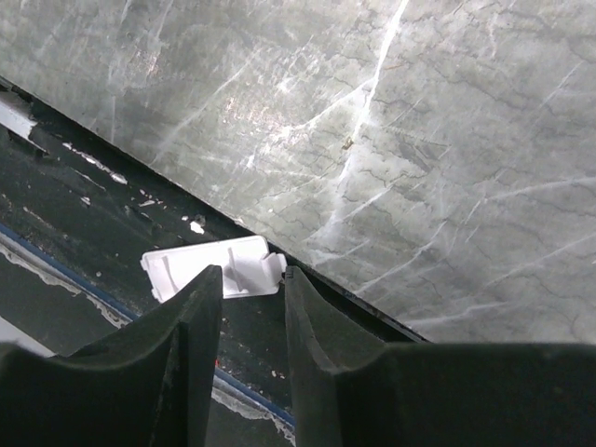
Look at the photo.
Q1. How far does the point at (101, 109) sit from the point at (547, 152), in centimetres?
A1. 14.8 centimetres

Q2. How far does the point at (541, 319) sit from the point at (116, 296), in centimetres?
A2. 16.7 centimetres

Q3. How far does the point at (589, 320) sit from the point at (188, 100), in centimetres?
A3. 14.8 centimetres

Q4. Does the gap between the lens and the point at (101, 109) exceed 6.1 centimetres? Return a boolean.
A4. True

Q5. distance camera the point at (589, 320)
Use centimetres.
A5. 13.2 centimetres

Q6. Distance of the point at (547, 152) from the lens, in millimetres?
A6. 116 millimetres

